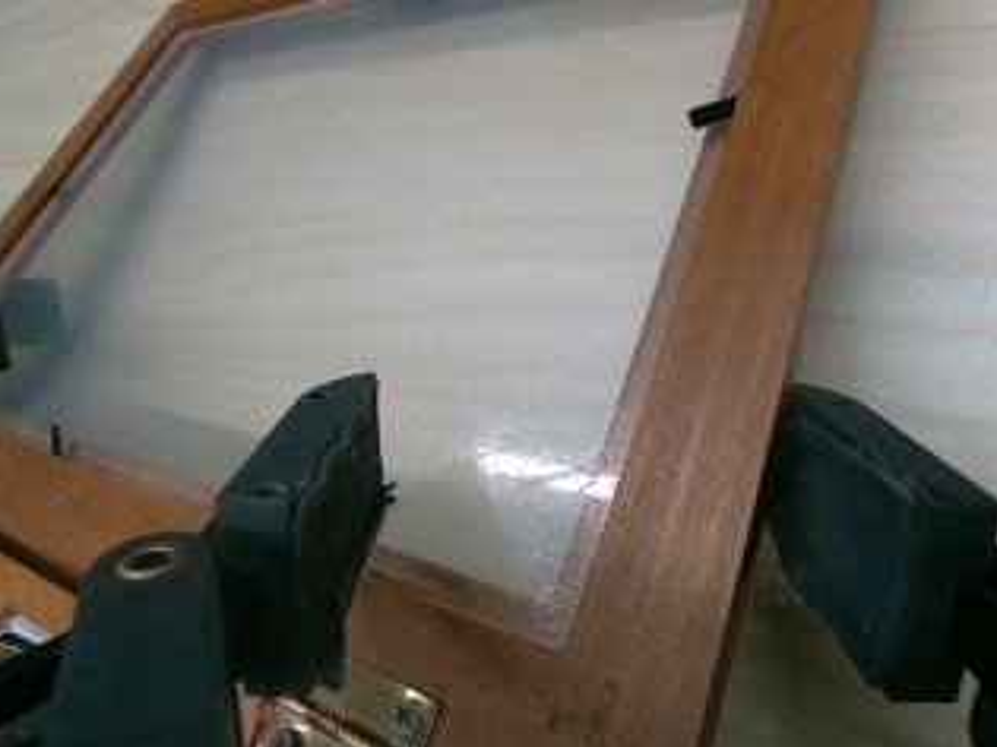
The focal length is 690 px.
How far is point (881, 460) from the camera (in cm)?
7.0
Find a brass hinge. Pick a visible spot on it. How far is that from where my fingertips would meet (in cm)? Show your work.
Where the fingertips would meet: at (569, 419), depth ≈ 11.2 cm
Brass hinge: at (368, 720), depth ≈ 8.1 cm
Ahead = object depth − fingertip depth = 8.1 − 11.2 = -3.1 cm
Right of the fingertips ≈ -2.6 cm
Down from the fingertips ≈ 3.4 cm
Total distance = √(ahead² + right² + down²) = √((-3.1)² + (-2.6)² + 3.4²) = 5.3 cm
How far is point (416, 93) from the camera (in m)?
0.208
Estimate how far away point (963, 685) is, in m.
0.086
